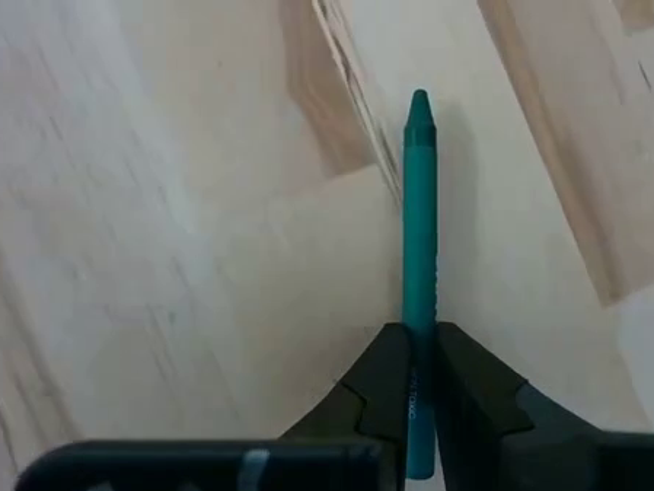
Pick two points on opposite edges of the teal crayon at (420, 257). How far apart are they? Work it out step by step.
Real size ≈ 8.8 cm
Edge pixels: (420, 89), (420, 480)
Apparent size = 480 - 89 = 391 px
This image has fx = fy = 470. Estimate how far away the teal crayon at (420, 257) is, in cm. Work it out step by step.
Distance = focal length × real size / apparent size = 470 × 8.8 / 391 = 10.6 cm
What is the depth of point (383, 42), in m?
0.117
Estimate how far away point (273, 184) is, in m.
0.107
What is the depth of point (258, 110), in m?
0.108
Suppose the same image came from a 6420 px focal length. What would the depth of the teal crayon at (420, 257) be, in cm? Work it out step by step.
Distance = focal length × real size / apparent size = 6420 × 8.8 / 391 = 144.5 cm
